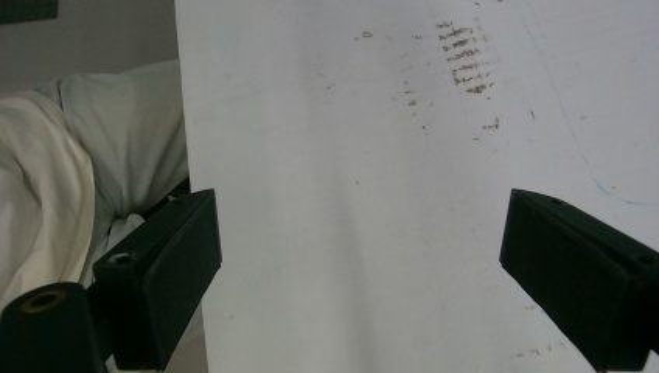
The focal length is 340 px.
Say whether the spot at (84, 59) sits closer to the lens than the spot at (306, 268) does. (yes/no)

No

Depth difference? the spot at (20, 247) vs. the spot at (376, 101). Give it in millimeters. Leave out the unit.

44

distance from camera to the spot at (462, 97) in millimeters? Leave out the unit.

271

Which is the more distant of the spot at (48, 221) and the spot at (84, 120)?

spot at (84, 120)

